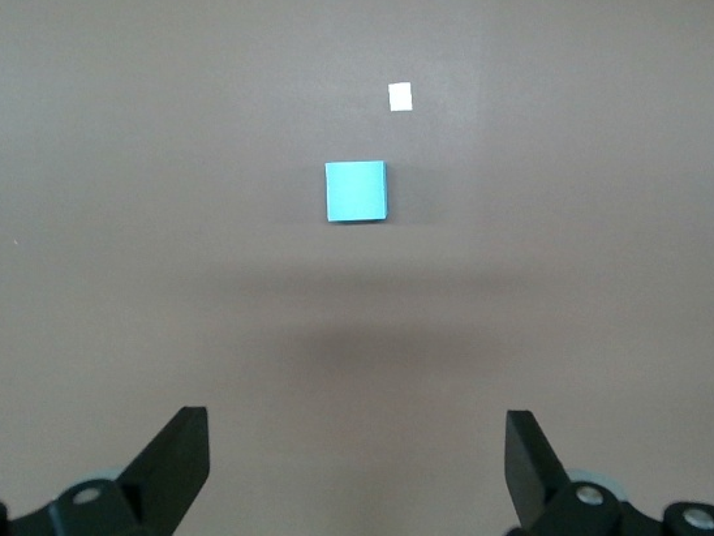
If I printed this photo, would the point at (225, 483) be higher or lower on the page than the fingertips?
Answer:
lower
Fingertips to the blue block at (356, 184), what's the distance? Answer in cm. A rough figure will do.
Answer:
38 centimetres
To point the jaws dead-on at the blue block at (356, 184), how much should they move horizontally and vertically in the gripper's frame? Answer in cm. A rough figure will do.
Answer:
left 3 centimetres and up 8 centimetres
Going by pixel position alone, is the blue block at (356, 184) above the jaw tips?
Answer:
yes
